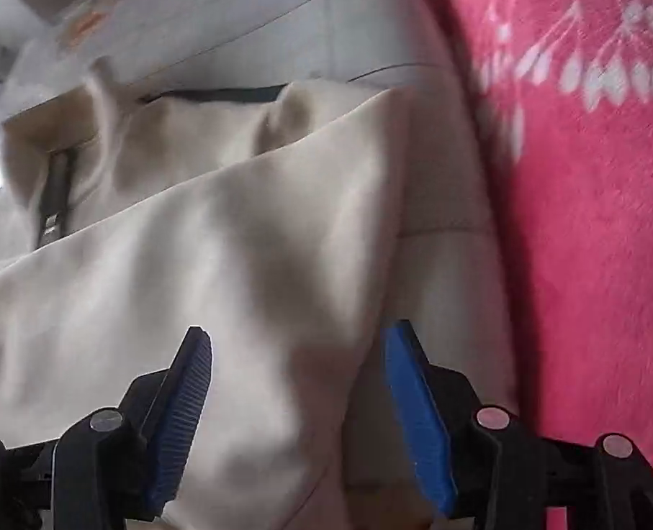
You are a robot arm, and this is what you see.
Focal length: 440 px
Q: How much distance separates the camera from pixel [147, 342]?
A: Maybe 0.200 metres.
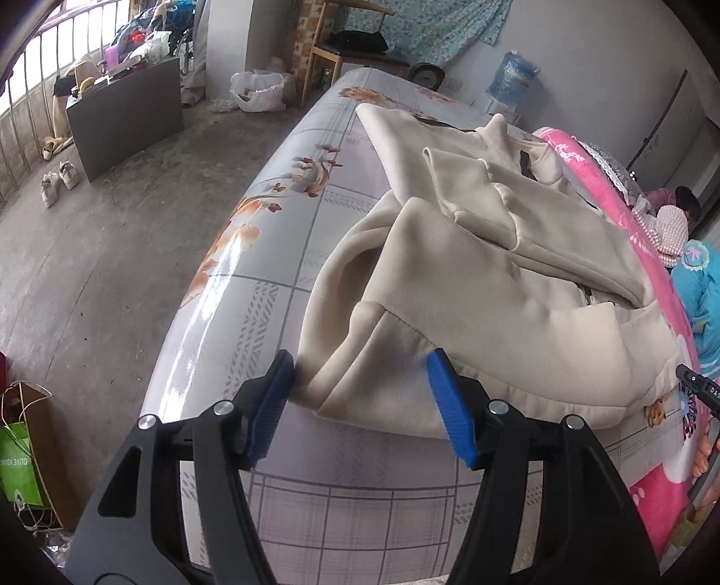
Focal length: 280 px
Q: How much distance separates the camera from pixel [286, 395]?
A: Maybe 0.099 metres.
